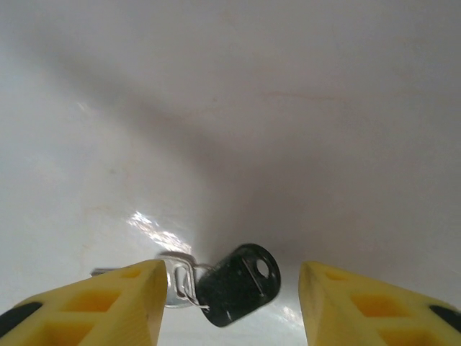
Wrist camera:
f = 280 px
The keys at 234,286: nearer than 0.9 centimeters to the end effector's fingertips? No.
